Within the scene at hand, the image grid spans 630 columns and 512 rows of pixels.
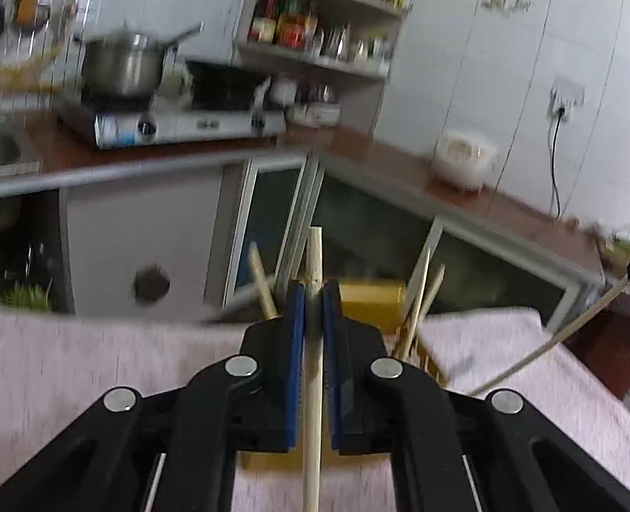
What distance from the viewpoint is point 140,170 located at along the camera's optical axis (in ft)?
2.761

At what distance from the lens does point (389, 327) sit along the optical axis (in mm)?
350

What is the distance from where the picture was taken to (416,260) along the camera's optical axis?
1.291 metres

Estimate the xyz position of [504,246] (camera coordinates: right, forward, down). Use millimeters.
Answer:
(571, 1080, -13)

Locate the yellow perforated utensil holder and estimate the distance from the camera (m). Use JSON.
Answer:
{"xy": [371, 294], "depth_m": 0.331}

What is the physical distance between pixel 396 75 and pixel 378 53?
0.465ft

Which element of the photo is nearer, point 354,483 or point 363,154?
point 354,483

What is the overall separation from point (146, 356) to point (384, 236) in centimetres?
107.7

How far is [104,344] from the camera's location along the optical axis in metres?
0.382

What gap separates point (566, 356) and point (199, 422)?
699mm

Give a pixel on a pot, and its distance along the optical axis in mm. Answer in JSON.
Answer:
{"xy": [123, 65], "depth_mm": 837}

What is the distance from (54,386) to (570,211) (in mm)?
1767

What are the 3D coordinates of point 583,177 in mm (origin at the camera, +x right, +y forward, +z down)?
(1136, 1336, -284)

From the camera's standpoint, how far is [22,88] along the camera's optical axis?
88.8 cm

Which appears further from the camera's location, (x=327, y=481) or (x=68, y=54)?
(x=68, y=54)

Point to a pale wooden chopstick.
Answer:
(310,475)

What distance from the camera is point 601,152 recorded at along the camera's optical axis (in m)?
1.257

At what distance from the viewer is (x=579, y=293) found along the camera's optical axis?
96.5 centimetres

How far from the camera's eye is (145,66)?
882 mm

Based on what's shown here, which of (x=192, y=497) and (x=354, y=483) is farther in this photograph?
(x=354, y=483)
